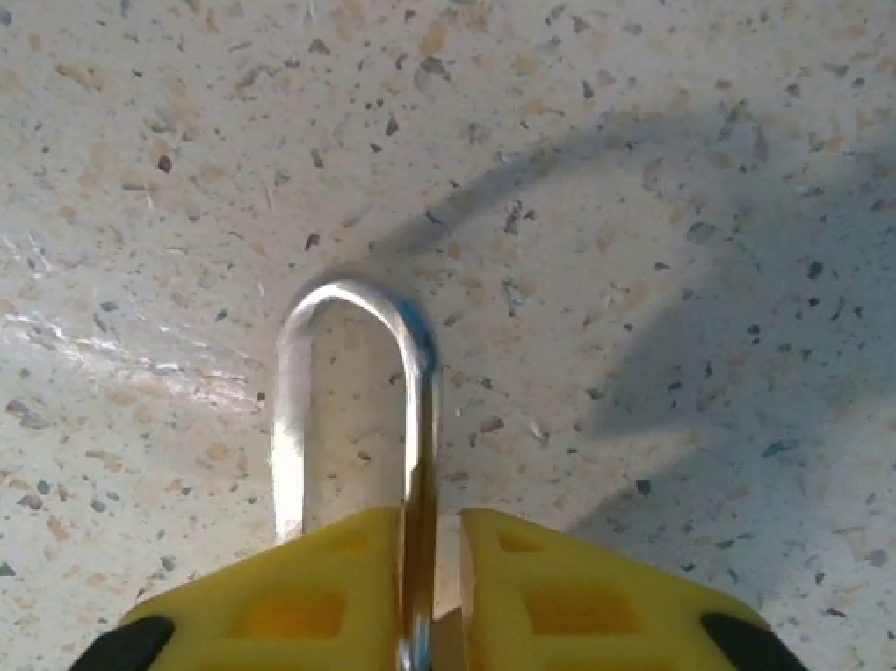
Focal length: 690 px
From where this photo was taken, how far away is the padlock located at <417, 369>, in cm? No need to be exact.
=> About 10 cm
Compute the x-y correction (tool frame, no approach) needed to point the gripper at the padlock located at <417, 369>. Use cm. No need to be exact.
=> Left 0 cm; up 2 cm
